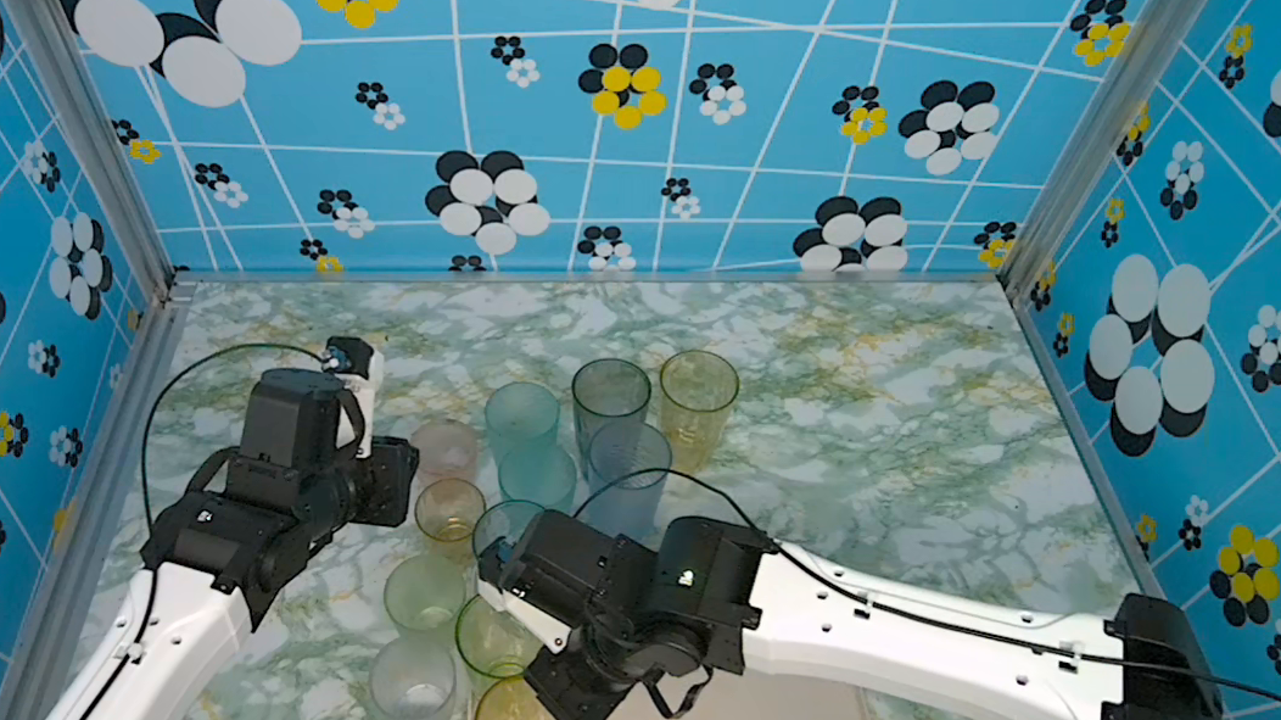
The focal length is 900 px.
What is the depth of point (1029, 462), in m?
1.04
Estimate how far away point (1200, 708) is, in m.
0.47
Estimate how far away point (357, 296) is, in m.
1.22
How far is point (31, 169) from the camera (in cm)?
97.9
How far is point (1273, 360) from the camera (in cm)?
84.5
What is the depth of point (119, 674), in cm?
47.2
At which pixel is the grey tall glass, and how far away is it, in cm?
(624, 389), 94.7 cm
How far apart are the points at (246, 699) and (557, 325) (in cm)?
57.5
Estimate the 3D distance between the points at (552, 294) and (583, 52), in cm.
33.1
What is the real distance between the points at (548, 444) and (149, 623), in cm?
50.6
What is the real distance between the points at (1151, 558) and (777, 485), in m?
0.42
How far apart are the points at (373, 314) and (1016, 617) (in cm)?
88.6
